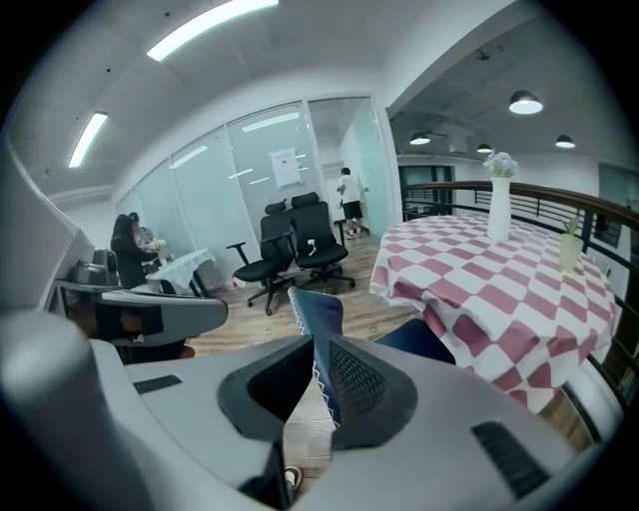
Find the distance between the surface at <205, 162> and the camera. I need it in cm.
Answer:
Around 162.7 cm
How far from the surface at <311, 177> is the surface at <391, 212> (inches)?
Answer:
Around 49.3 in
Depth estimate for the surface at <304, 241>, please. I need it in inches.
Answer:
Around 69.2 in
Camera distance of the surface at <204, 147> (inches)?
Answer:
Around 60.8 in
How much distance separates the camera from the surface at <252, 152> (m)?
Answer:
Around 1.648 m
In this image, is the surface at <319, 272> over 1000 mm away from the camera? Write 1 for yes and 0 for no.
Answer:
1
